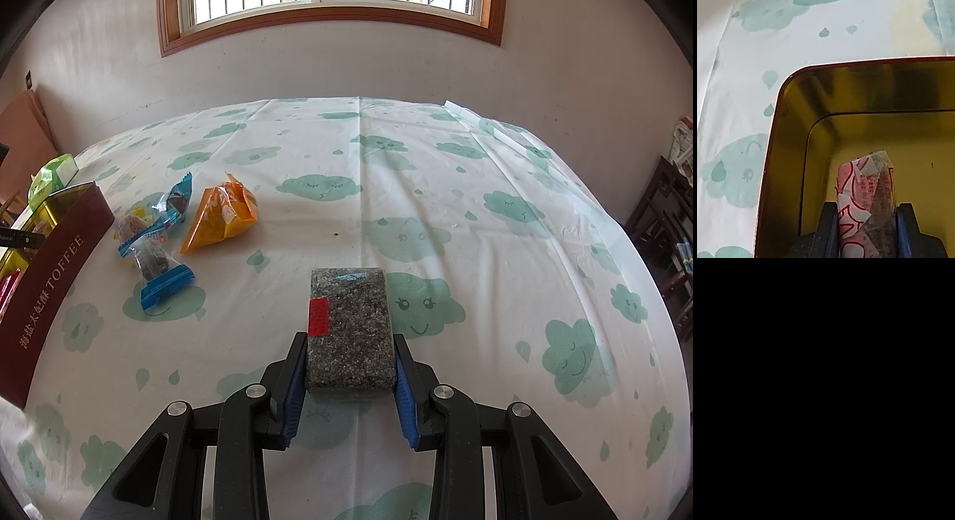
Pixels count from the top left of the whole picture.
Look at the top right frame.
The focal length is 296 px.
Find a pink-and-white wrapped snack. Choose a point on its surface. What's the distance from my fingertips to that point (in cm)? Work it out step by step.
Where the fingertips would meet: pixel (867, 214), depth ≈ 13.1 cm
Pink-and-white wrapped snack: pixel (868, 219), depth ≈ 10.1 cm
Forward = object depth - fingertip depth = 10.1 - 13.1 = -3.0 cm
Right of the fingertips ≈ 0.0 cm
Down from the fingertips ≈ -0.6 cm
Straight-line distance = √(forward² + right² + down²) = √((-3.0)² + 0.0² + (-0.6)²) = 3.1 cm
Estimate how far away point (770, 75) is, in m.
0.189
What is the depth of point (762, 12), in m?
0.216
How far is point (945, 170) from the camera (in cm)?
15.0
